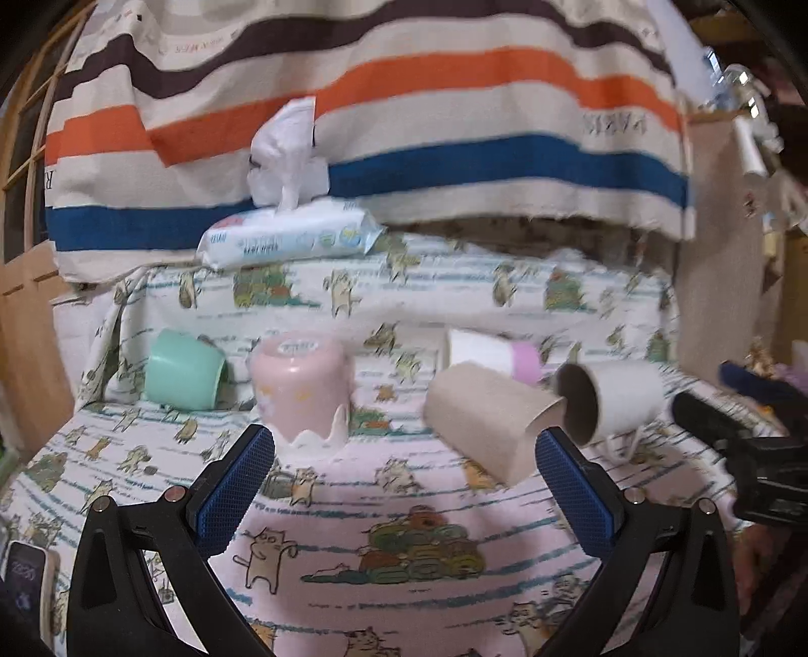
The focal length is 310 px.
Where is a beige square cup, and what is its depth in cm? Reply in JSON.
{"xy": [493, 422], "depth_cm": 21.2}
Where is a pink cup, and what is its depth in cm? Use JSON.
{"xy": [302, 392], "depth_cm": 22.0}
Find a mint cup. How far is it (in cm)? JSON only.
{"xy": [185, 369], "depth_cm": 28.0}
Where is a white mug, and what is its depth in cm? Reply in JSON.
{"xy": [614, 400], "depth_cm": 21.5}
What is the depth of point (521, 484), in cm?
21.5
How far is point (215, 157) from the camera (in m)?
0.302
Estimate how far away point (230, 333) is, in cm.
34.2
